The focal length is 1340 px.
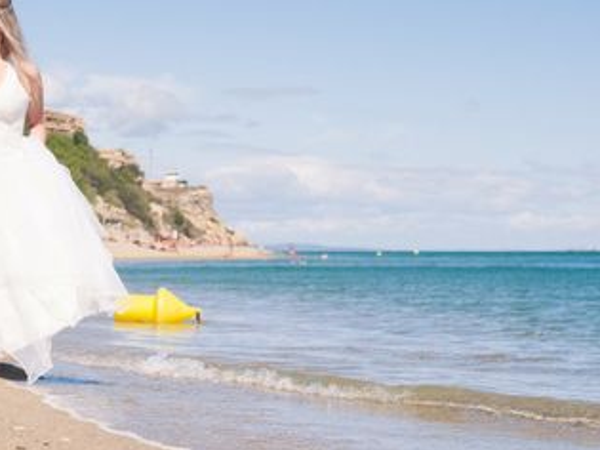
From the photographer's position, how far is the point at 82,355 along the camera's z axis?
558 inches

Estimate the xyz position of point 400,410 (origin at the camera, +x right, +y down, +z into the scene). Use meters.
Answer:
(0.79, 1.45, 10.66)

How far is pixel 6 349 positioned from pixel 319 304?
84.0ft

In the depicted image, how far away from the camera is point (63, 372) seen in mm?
11609

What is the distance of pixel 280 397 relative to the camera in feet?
36.4

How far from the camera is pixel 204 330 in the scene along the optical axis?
20281mm

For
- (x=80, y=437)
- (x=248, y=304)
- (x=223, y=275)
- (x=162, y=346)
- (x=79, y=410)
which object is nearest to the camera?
(x=80, y=437)

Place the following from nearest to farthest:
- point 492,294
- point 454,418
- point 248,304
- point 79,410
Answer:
point 79,410
point 454,418
point 248,304
point 492,294

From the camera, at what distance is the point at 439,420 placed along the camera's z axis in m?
10.2

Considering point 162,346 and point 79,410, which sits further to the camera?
point 162,346

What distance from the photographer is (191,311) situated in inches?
859

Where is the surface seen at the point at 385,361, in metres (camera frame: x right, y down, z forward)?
(0.99, 1.58, 15.73)

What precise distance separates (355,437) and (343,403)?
2.20m

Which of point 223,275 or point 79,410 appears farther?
point 223,275

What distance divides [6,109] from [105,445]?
260 centimetres

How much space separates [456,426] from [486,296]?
34459mm

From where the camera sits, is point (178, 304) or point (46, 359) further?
point (178, 304)

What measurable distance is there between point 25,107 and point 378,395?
4.46 m

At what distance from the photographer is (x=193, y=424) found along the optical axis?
885 cm

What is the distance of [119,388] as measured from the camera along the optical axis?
10.7 meters

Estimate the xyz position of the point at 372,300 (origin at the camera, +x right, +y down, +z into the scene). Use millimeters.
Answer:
(2032, 2113, 38073)

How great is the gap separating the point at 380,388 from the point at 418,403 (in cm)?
86

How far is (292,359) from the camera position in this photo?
50.1 ft
